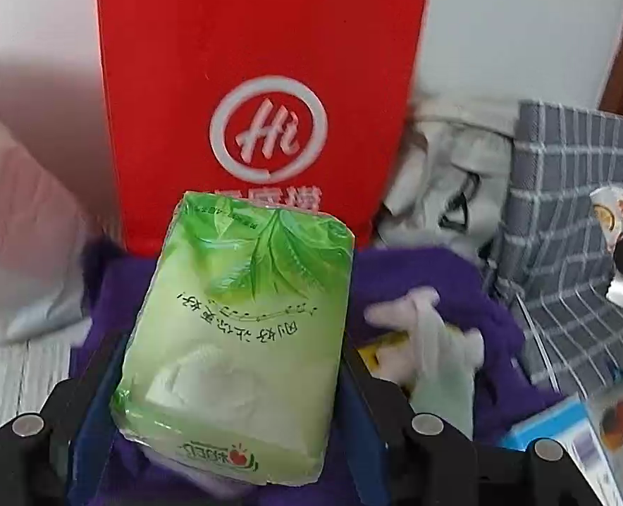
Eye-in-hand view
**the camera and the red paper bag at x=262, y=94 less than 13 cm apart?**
nope

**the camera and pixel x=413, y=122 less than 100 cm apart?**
yep

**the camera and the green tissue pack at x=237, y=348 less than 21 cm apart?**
yep

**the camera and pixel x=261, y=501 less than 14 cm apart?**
nope

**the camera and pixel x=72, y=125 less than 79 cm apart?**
yep

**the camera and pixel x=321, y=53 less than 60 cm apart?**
yep

